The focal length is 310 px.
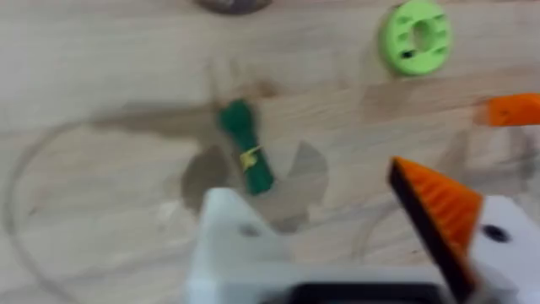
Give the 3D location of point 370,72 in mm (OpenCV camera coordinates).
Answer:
(127, -102, 378)

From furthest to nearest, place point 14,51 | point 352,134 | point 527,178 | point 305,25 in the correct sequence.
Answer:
point 527,178 > point 352,134 > point 305,25 > point 14,51

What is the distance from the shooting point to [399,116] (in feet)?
1.29

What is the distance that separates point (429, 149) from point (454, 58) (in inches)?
4.97

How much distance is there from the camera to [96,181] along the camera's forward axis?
300mm

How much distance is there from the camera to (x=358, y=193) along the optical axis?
383mm

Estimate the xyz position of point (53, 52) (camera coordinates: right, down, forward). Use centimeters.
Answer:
(-19.9, -9.5, 28.5)

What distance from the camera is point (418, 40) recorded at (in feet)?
1.28

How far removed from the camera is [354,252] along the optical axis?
15.19 inches

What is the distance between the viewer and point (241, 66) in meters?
0.33

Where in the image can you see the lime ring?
(415, 36)

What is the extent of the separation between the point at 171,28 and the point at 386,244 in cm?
36.1

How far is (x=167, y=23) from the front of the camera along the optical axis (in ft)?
1.02

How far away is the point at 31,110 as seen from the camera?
11.12 inches

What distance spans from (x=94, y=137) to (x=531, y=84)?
58.8 centimetres

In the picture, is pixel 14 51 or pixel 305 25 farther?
pixel 305 25

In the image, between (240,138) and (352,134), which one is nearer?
(240,138)

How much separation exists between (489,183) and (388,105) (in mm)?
205
